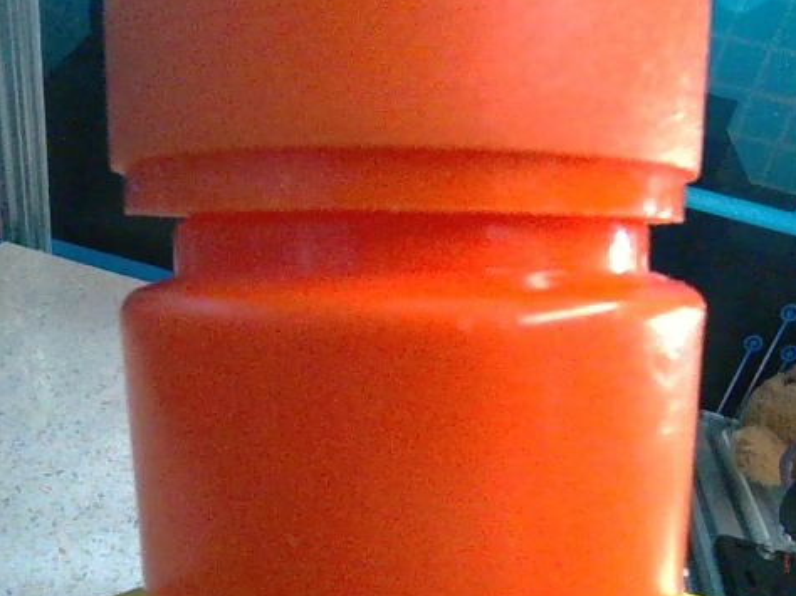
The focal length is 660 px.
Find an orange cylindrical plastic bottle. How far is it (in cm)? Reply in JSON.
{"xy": [410, 507], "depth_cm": 4.4}
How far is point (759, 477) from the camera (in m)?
0.54
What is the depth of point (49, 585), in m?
0.35
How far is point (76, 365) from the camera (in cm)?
53.4
